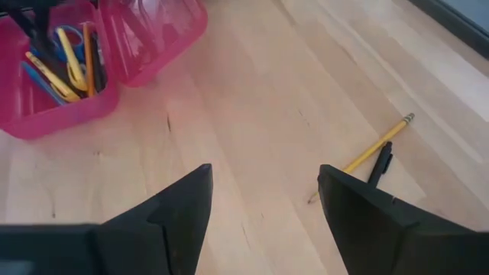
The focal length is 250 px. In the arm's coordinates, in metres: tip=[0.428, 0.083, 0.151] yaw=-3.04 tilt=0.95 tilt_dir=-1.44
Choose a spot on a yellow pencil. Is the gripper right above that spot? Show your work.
Yellow pencil: pixel (367, 153)
Spot straight below the gripper: (261, 245)
Offset right in the picture ~ 0.127 m
Offset up in the picture ~ 0.099 m
Picture right, in the arm's axes = (cos(yaw), sin(yaw)) = (cos(-3.04), sin(-3.04)) = (-0.995, -0.101)
Picture up, in the arm's axes = (-sin(yaw), cos(yaw)) = (0.101, -0.995)
Move = offset right * picture right + offset up * picture up = 0.127 * (-0.995, -0.101) + 0.099 * (0.101, -0.995) = (-0.116, -0.111) m
Target = tip + move = (0.428, 0.083) + (-0.116, -0.111) = (0.312, -0.028) m
Length of the move = sqrt((-0.116)**2 + (-0.111)**2) = 0.161 m
Lined up (within 0.02 m)? 0.161 >= 0.02, so no
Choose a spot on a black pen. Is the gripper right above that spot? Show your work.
Black pen: pixel (379, 163)
Spot straight below the gripper: (261, 245)
Offset right in the picture ~ 0.137 m
Offset up in the picture ~ 0.086 m
Picture right, in the arm's axes = (cos(yaw), sin(yaw)) = (cos(-3.04), sin(-3.04)) = (-0.995, -0.101)
Picture up, in the arm's axes = (-sin(yaw), cos(yaw)) = (0.101, -0.995)
Move = offset right * picture right + offset up * picture up = 0.137 * (-0.995, -0.101) + 0.086 * (0.101, -0.995) = (-0.128, -0.099) m
Target = tip + move = (0.428, 0.083) + (-0.128, -0.099) = (0.300, -0.016) m
Length of the move = sqrt((-0.128)**2 + (-0.099)**2) = 0.162 m
Lined up (within 0.02 m)? 0.162 >= 0.02, so no
